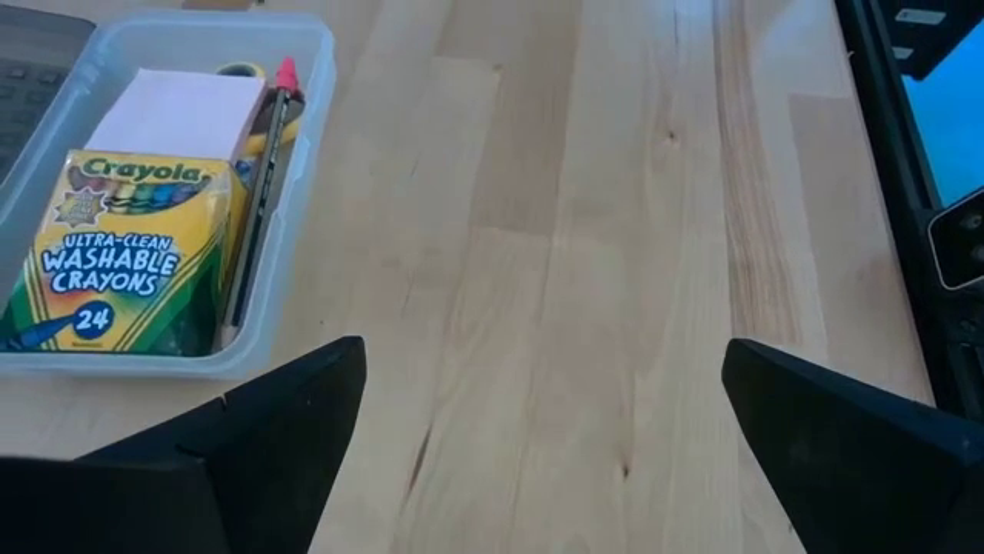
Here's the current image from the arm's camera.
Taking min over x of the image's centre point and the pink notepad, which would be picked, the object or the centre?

the object

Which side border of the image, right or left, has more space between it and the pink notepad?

right

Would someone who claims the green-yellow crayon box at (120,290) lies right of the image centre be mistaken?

yes

